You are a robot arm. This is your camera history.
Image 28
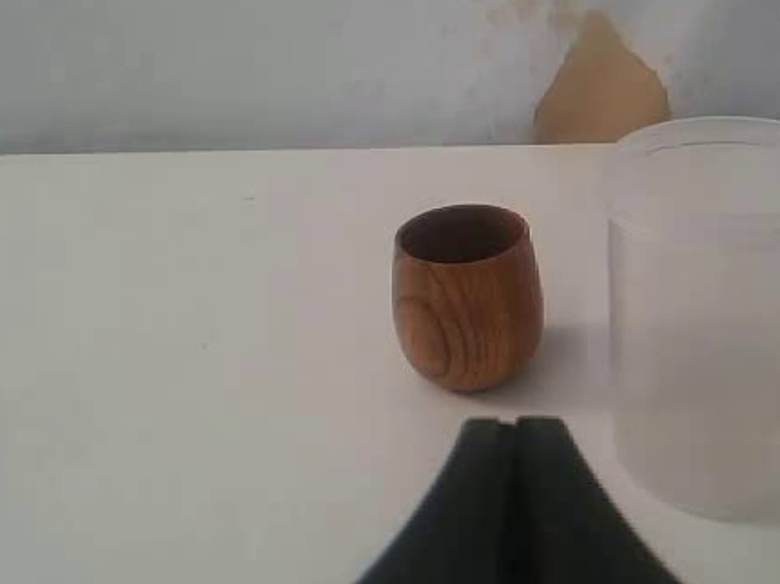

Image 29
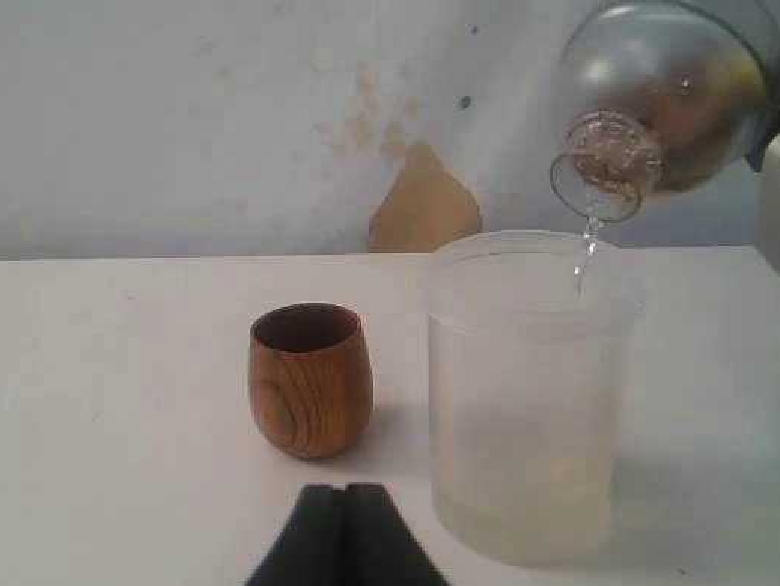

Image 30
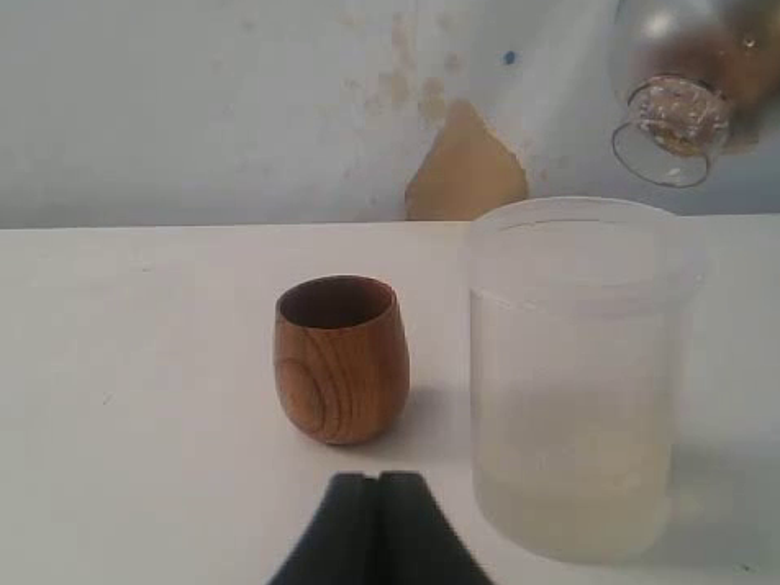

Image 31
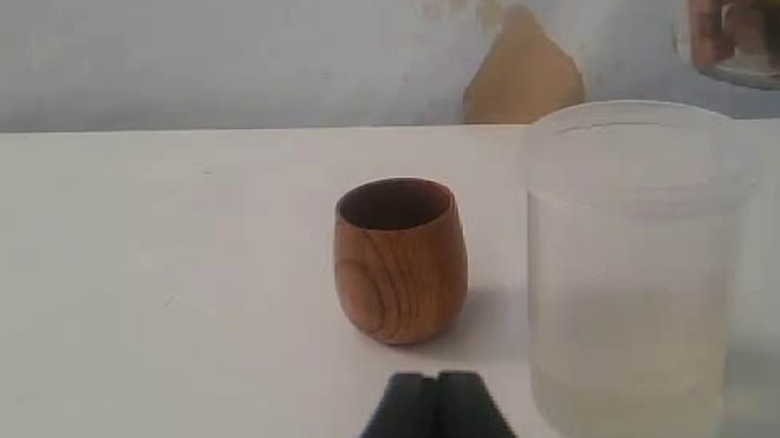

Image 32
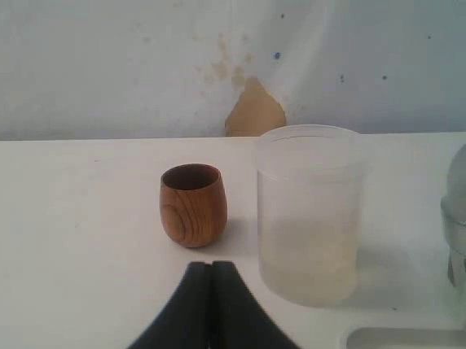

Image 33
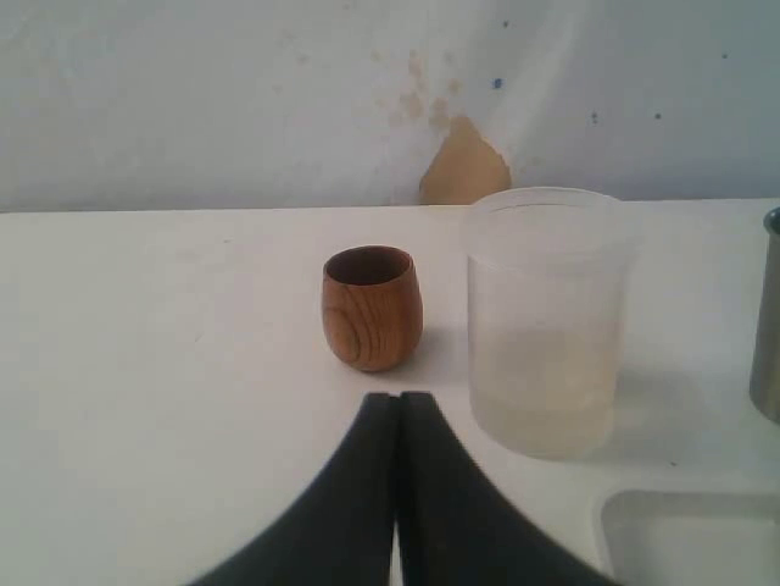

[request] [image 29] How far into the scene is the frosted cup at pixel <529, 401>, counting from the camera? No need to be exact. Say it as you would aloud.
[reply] thirty-two centimetres
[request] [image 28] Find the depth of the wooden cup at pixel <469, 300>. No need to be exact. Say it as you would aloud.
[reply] forty centimetres
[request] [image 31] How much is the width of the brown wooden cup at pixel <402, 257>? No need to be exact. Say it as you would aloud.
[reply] seven centimetres
